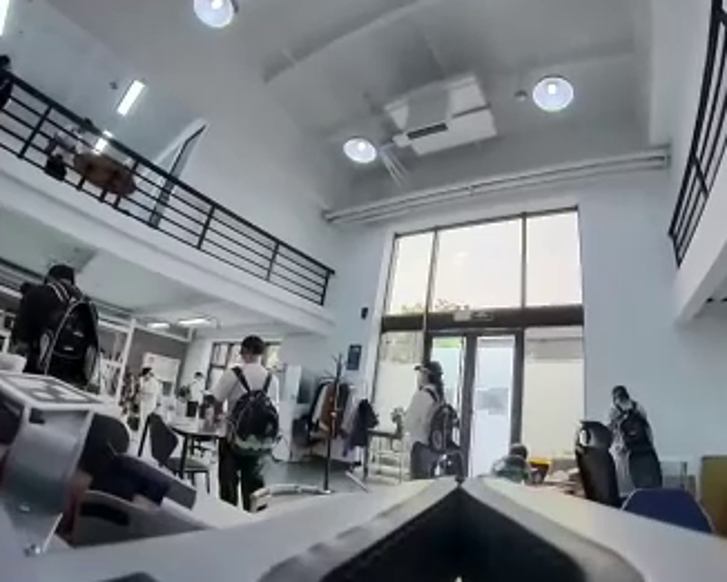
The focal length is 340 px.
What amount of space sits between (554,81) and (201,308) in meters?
6.453

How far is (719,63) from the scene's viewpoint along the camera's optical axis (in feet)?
4.180

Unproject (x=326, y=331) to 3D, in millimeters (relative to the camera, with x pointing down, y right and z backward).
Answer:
(699, -654, -6048)

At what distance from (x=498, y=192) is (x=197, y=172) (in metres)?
4.494

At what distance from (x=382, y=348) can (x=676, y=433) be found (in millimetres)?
4445

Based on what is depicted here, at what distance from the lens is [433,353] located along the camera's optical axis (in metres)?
5.073

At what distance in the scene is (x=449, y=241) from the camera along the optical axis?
5595mm

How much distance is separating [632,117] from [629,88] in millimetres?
578

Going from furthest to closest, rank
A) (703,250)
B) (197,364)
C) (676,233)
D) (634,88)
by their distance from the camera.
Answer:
(197,364) > (634,88) > (676,233) > (703,250)

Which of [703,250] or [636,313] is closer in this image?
[703,250]

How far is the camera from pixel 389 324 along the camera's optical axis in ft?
18.678

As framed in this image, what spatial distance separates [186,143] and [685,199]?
705.5 centimetres

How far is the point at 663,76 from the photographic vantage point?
7.732 feet

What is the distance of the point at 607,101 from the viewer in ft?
12.267

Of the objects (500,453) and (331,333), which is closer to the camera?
(500,453)

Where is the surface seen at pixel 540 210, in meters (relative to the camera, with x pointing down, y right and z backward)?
(-1.316, 2.714, -4.711)

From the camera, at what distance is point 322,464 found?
4844 millimetres

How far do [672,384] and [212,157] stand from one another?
686.7 cm

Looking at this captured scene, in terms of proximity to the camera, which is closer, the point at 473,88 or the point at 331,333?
the point at 473,88

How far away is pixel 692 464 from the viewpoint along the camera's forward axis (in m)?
2.186

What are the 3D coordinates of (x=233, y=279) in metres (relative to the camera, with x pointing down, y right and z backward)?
(-0.161, -1.835, -4.854)

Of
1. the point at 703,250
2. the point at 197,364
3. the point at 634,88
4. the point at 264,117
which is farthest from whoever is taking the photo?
the point at 197,364

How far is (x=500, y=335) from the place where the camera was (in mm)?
4505
